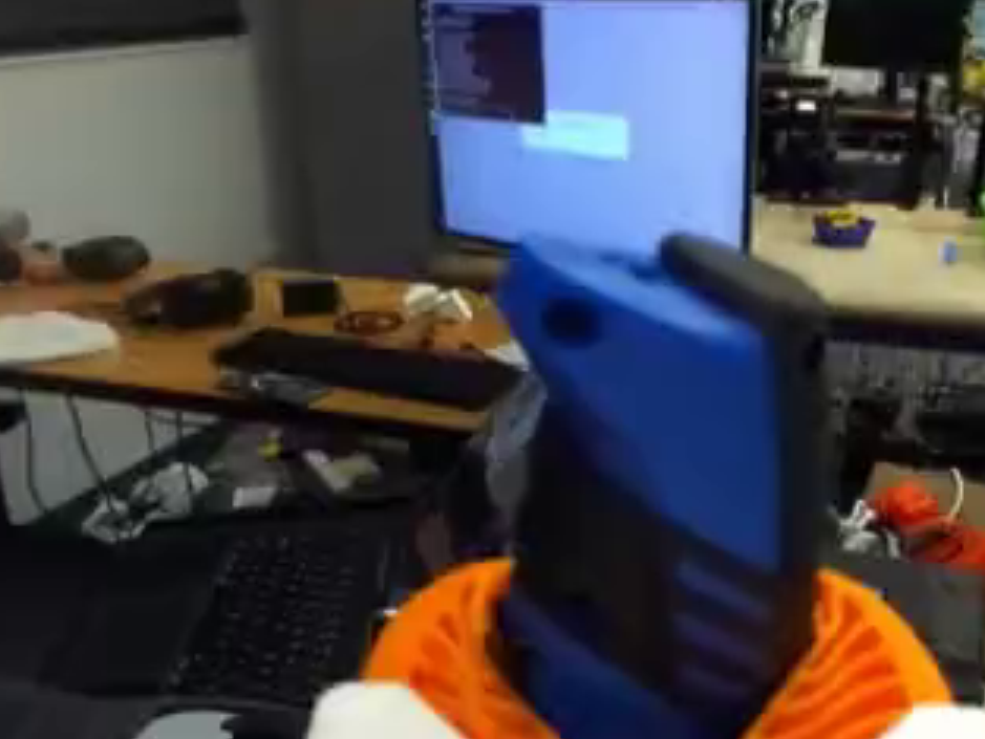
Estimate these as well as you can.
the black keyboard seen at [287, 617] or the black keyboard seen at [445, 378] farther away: black keyboard seen at [445, 378]
